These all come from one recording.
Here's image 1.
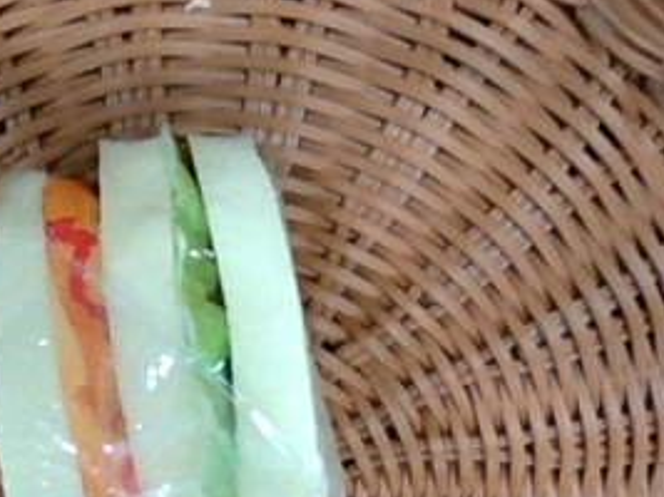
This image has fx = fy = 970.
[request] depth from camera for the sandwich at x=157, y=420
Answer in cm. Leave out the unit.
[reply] 13.6
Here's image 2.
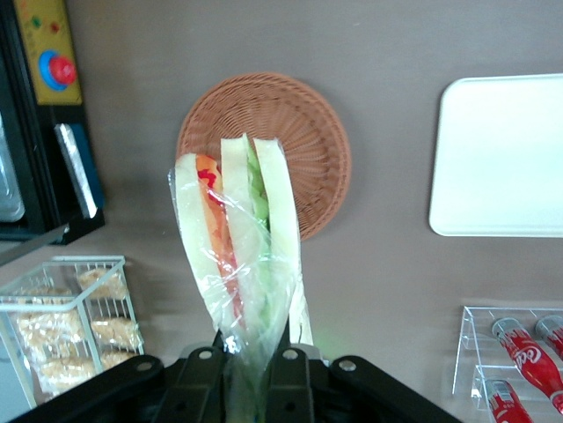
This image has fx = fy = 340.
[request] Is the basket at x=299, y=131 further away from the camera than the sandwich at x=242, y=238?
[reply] yes
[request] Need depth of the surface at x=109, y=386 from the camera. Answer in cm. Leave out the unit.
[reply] 9.8
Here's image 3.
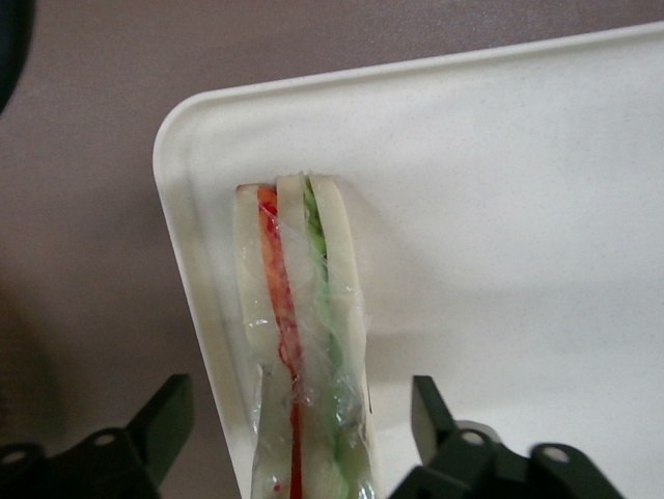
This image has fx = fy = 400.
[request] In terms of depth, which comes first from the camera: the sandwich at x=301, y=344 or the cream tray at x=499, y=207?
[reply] sandwich
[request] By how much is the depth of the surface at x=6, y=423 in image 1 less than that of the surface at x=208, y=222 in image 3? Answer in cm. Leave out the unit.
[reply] 6.6
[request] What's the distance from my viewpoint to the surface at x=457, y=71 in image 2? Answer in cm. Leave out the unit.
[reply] 53.0
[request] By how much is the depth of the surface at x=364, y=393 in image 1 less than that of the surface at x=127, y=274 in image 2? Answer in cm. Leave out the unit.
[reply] 55.3
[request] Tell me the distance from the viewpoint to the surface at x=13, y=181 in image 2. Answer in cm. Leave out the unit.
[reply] 54.4
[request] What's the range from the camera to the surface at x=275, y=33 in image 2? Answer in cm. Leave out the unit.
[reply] 54.5
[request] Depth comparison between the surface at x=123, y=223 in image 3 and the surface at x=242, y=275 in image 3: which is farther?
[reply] surface at x=123, y=223 in image 3
